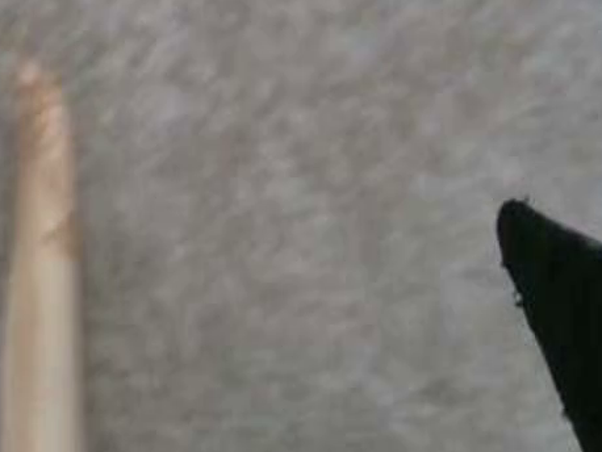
Quick one: the spot at (251, 348) or the spot at (406, 178), which is farther out from the camera?
spot at (406, 178)
How much distance lies between the spot at (251, 348) and the spot at (463, 200), point to point? Give it in inches. Roughly is fine. Just the number.
3
Would the spot at (525, 401) be farther from the viewpoint than the spot at (196, 417)? Write 1 for yes and 0 for no.
1
Estimate how far from the lens the spot at (398, 41) is. Give it in inches. Roughly is fine. Just the number.
9
So how far is the spot at (179, 104) from the spot at (196, 417)? Give it in inches. Roughly is fine. Just the number.
3
Estimate the real-world distance between the spot at (525, 401) and the spot at (398, 41). Give it in inches. Roughly is fine. Just the number.
4
